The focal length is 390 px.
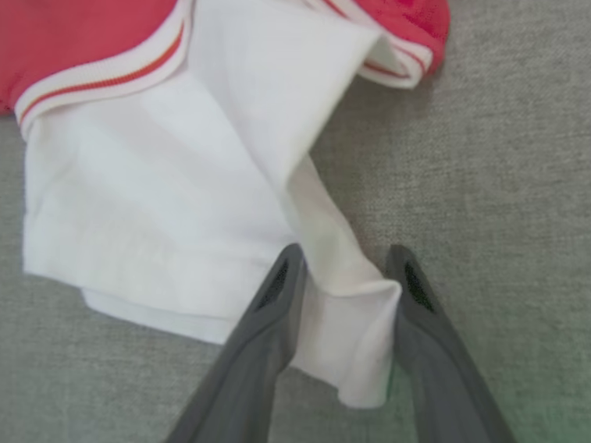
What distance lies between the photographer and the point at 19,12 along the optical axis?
15.8cm

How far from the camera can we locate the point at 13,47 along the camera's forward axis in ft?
0.507

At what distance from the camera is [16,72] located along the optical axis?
15.2 cm

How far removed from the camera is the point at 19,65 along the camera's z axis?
5.99 inches

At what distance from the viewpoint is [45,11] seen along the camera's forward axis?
0.153m

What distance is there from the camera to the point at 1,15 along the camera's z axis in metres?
0.160
